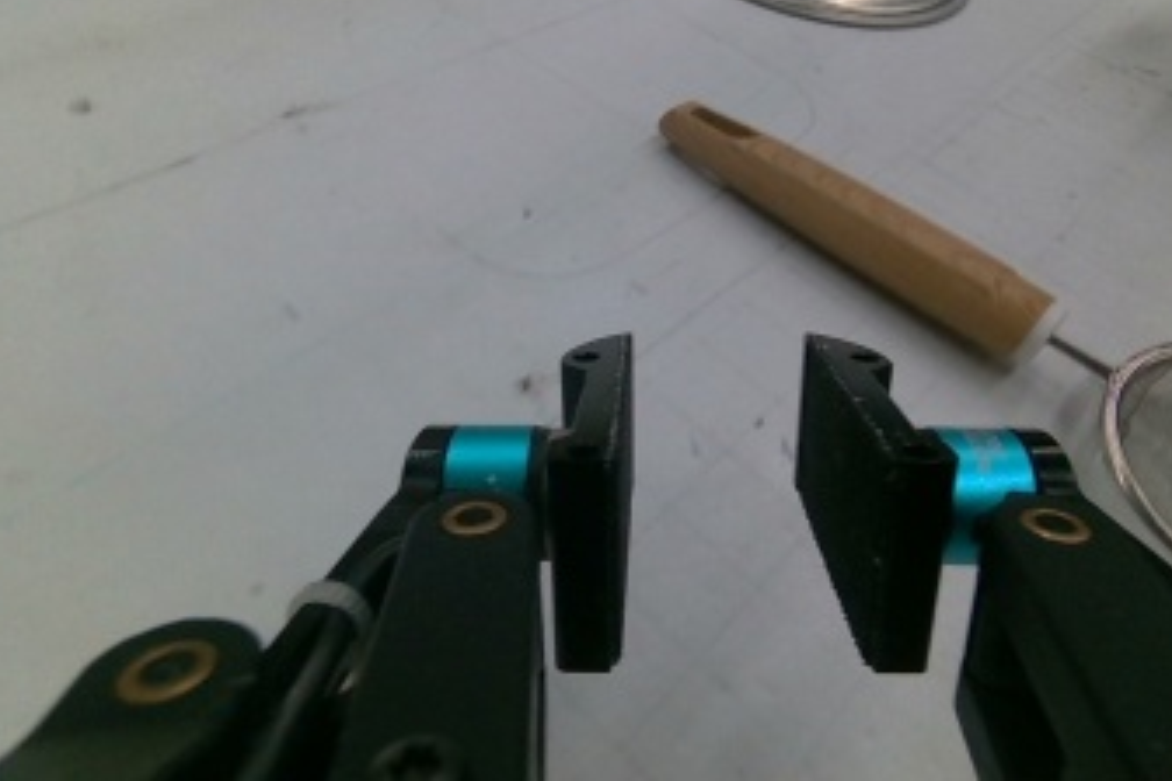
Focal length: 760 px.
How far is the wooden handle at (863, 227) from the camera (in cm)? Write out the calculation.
True span ≈ 12.1 cm
Edges: (671, 109), (1046, 339)
Span in pixels = √((1046 - 671)² + (339 - 109)²) = 440 px
Distance from the camera = focal length × true span / span in pixels = 760 × 12.1 / 440 = 20.9 cm
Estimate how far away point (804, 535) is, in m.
0.154
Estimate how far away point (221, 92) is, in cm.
21.9
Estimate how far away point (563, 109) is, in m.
0.238
